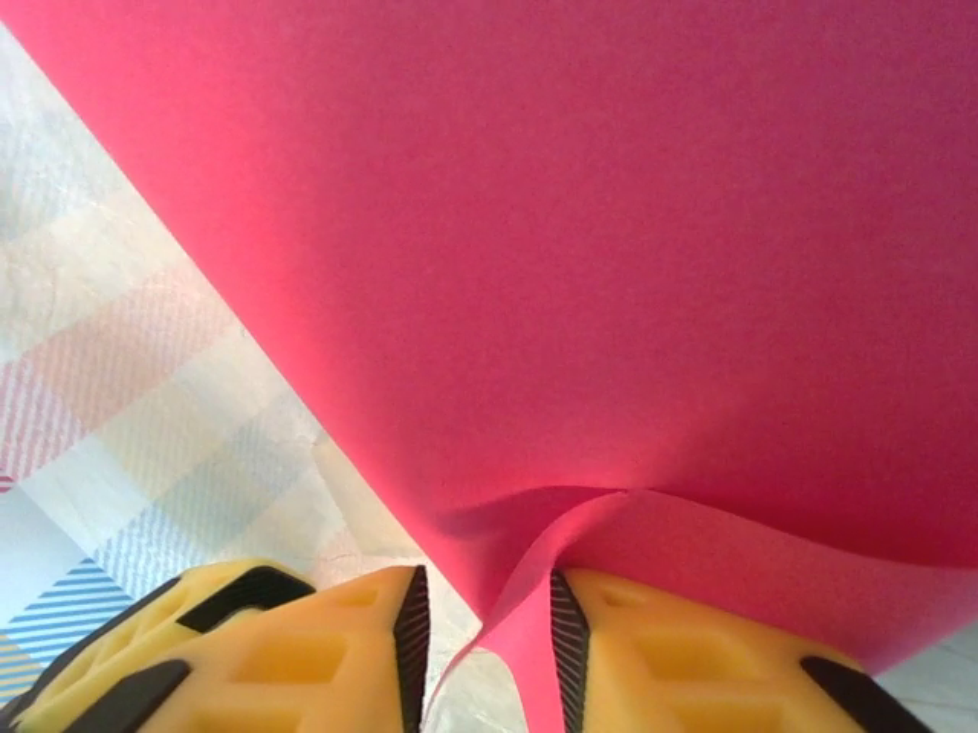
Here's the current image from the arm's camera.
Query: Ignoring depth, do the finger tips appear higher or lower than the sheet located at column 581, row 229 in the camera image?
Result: Lower.
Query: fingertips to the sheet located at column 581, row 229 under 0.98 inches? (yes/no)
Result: No.
